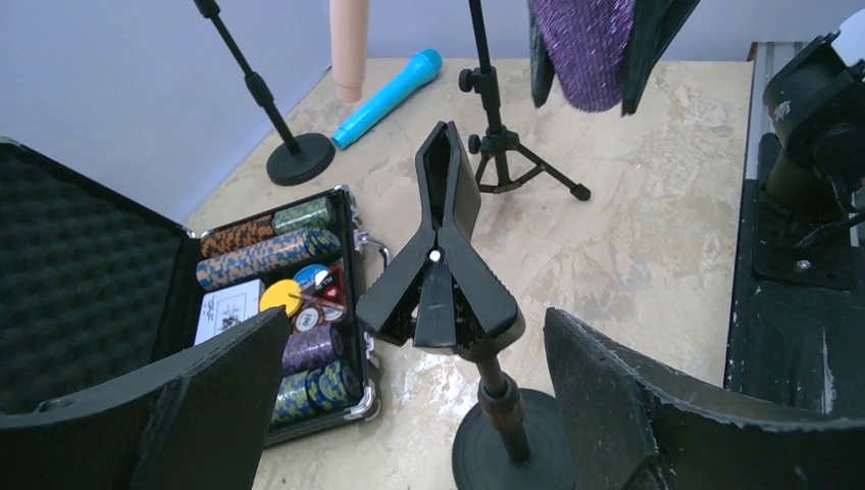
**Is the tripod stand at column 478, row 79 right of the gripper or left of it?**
Aligning the TCP with the tripod stand at column 478, row 79 requires a shift to the right.

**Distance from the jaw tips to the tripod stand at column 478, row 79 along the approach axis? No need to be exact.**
The approach-axis offset between the TCP and the tripod stand at column 478, row 79 is 0.31 m.

